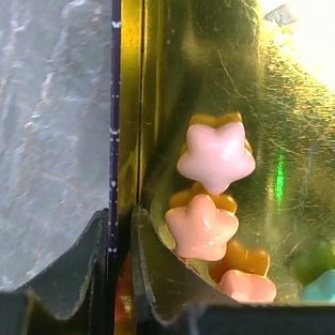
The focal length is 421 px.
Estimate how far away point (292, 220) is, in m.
0.16
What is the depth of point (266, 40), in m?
0.14
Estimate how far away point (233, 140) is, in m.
0.15
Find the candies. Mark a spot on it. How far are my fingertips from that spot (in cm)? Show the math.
Where the fingertips would meet: at (120, 219), depth ≈ 14.9 cm
Candies: at (215, 152), depth ≈ 14.7 cm
Forward = object depth − fingertip depth = 14.7 − 14.9 = -0.2 cm
Right of the fingertips ≈ 3.3 cm
Down from the fingertips ≈ -2.3 cm
Distance = √(forward² + right² + down²) = √((-0.2)² + 3.3² + (-2.3)²) = 4.0 cm
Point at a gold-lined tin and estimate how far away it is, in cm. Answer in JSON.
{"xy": [258, 48], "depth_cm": 14.6}
